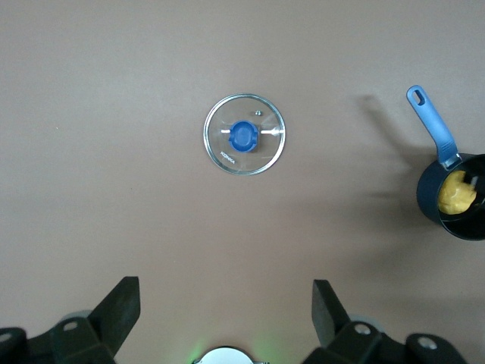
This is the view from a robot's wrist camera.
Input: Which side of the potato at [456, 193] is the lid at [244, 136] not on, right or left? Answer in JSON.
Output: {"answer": "right"}
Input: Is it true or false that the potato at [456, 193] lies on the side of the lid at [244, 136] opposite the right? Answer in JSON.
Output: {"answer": "false"}
